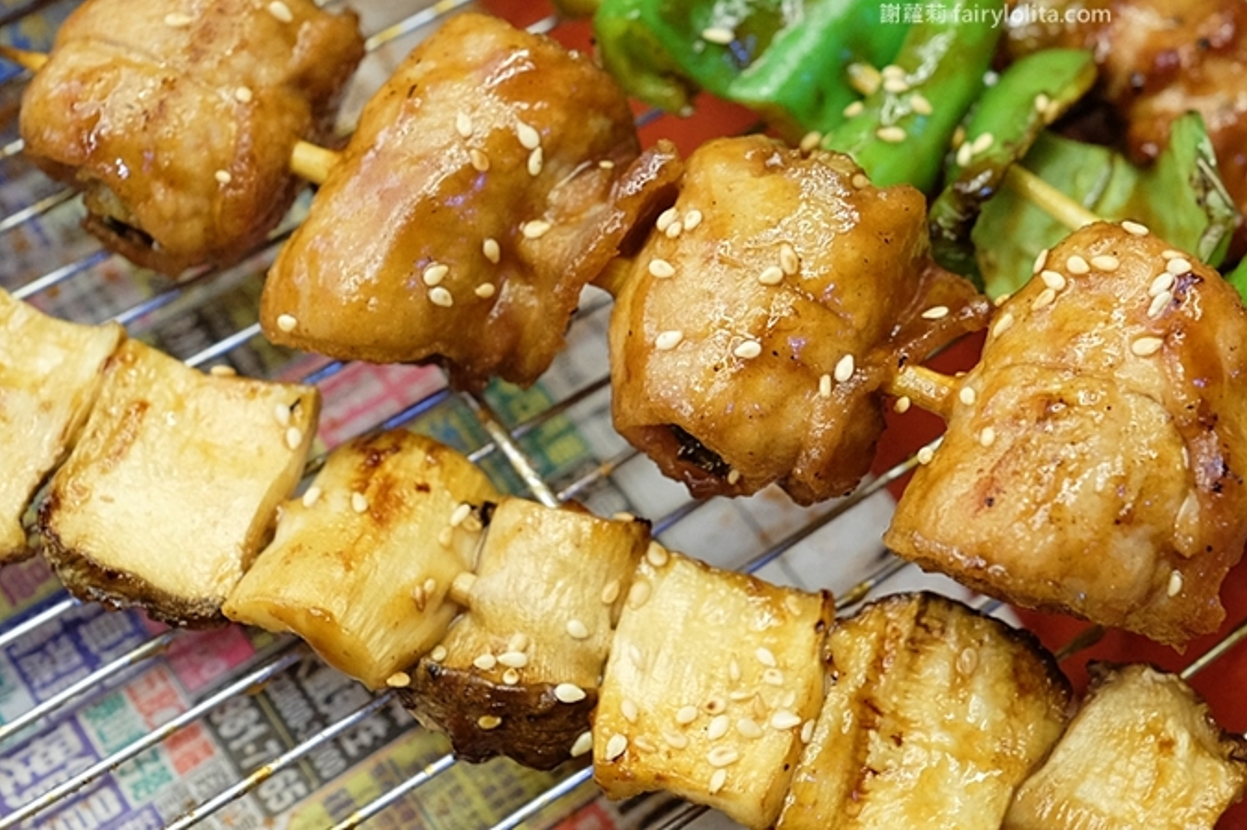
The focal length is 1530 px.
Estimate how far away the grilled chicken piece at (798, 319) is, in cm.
20.7
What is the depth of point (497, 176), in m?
0.197
